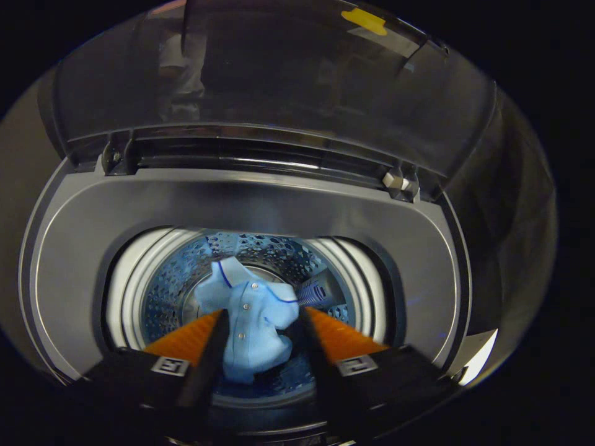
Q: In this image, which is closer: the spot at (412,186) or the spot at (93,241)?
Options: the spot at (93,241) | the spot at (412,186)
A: the spot at (93,241)
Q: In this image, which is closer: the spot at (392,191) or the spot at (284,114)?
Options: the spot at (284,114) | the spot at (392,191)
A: the spot at (284,114)
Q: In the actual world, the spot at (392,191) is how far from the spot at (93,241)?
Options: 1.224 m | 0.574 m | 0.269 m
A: 0.269 m
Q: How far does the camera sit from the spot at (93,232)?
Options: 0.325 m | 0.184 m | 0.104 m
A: 0.104 m
